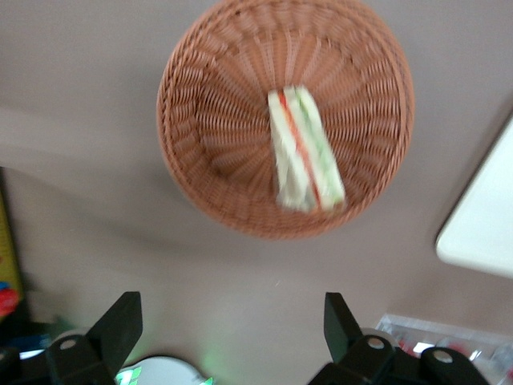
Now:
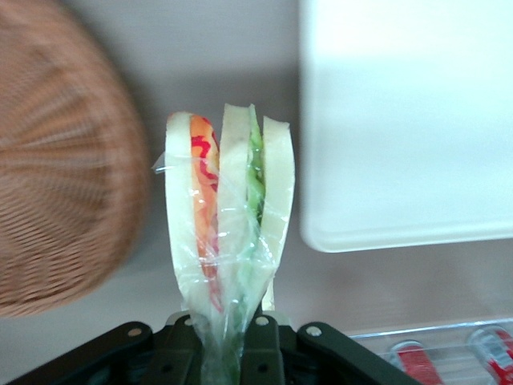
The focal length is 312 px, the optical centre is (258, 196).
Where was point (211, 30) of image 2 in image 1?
[453, 99]
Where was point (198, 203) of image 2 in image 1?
out of view
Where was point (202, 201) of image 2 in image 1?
out of view
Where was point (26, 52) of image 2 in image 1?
[351, 80]
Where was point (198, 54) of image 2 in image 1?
[438, 110]
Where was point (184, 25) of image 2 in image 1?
[441, 92]
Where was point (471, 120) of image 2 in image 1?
out of view
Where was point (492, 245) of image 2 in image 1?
out of view
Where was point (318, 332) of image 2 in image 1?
on the gripper
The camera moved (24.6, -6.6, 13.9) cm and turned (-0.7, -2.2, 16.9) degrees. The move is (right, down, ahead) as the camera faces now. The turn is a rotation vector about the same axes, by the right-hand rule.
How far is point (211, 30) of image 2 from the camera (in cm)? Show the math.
Match in image 1: (453, 99)
Lens distortion: small
Corrected for the turn = (453, 99) rotated by (0.7, 2.2, -16.9) degrees = (432, 37)
Disparity in x = 432 - 211 = 221 px
Pixels from centre = 432 - 258 = 174 px
Depth = (focal length * move right - pixels from centre * move ahead) / disparity = (312 * 24.6 - 174 * 13.9) / 221 = (7675.2 - 2418.6) / 221 = 5256.6 / 221 = 23.8 cm
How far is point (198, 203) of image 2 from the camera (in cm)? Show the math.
Match in image 1: out of view, so can't triangulate
Depth by eye: about 10.9 cm
